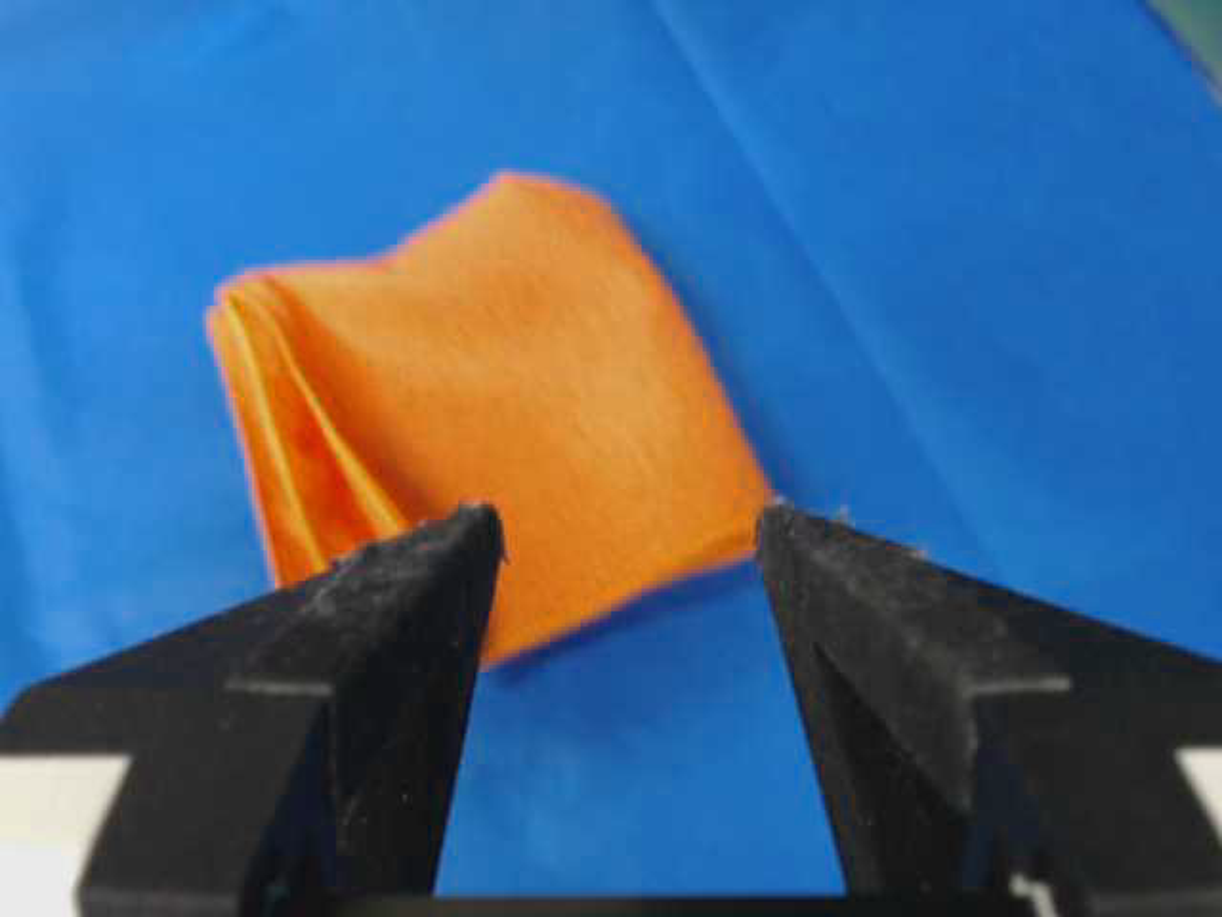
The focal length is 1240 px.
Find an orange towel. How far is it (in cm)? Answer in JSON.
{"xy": [510, 362], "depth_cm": 39.2}
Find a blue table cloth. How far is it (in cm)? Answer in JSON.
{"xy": [927, 220], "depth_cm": 42.6}
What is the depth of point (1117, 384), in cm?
39.4
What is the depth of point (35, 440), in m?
0.404
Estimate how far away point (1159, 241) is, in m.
0.419
